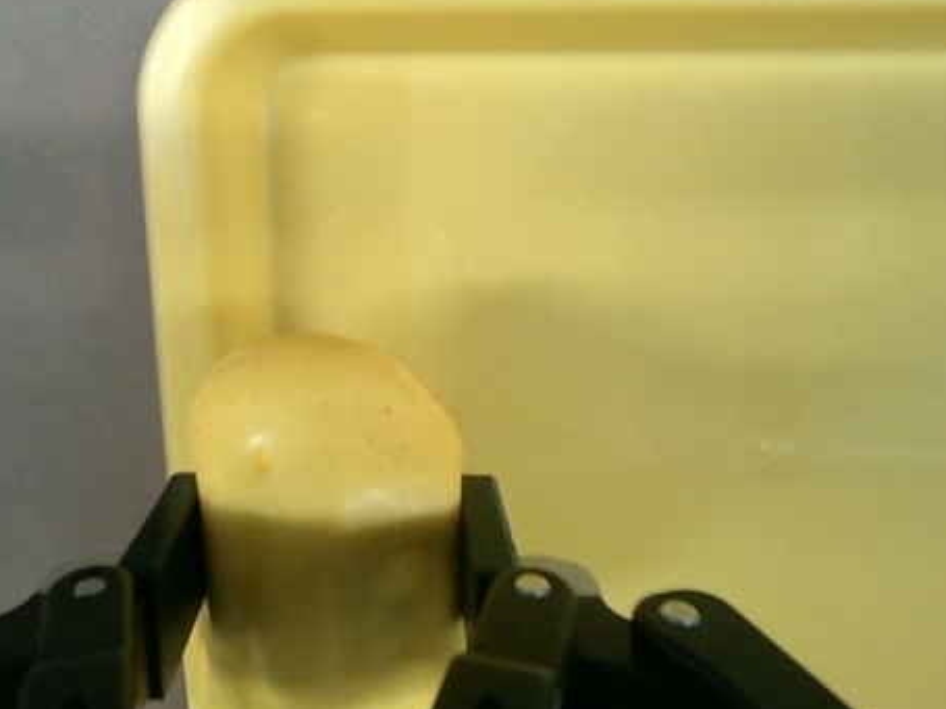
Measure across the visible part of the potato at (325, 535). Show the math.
True size: about 4.3 cm
Edge pixels: (204, 535), (458, 535)
Size in pixels = 458 - 204 = 254 px
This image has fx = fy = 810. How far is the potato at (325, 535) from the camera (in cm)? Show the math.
Depth = focal length * true size / size in pixels = 810 * 4.3 / 254 = 13.7 cm
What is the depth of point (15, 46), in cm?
22.5
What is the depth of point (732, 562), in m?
0.234
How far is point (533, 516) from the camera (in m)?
0.238
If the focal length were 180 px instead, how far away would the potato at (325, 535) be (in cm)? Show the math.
Depth = focal length * true size / size in pixels = 180 * 4.3 / 254 = 3.0 cm
